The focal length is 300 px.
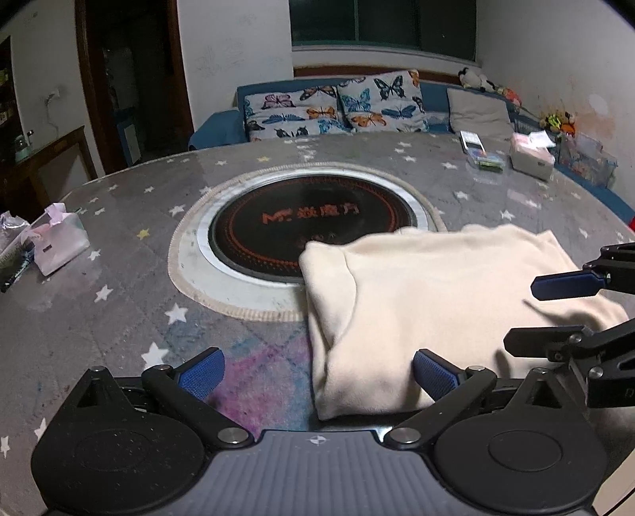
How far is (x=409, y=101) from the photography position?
172.2 centimetres

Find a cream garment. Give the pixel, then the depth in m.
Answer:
[428, 301], 0.192 m

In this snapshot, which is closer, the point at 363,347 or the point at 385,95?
the point at 363,347

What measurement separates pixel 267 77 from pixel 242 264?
2027 mm

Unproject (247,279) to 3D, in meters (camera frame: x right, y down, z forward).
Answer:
(-0.063, 0.000, 0.254)

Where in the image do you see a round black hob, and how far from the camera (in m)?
[313,226], 0.315 m

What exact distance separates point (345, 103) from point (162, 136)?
2.501 m

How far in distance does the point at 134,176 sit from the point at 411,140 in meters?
0.587

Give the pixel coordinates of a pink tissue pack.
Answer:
(60, 246)

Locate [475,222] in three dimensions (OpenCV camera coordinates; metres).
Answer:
(0.181, -0.065, 0.305)

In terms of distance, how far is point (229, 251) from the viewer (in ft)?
0.940

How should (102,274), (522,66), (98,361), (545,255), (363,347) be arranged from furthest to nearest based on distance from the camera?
(522,66) → (102,274) → (545,255) → (98,361) → (363,347)

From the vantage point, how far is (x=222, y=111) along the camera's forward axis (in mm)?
1670

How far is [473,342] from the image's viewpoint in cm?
16.9

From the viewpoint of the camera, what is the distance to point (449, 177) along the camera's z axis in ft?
1.318

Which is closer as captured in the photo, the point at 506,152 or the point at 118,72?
the point at 506,152

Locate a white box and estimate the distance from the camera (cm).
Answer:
(532, 154), 41.4 cm

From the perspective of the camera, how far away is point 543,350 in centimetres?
12.4

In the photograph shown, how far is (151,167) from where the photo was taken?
0.524 metres

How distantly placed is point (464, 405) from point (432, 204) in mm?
311

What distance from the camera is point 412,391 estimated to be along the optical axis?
14.6 cm
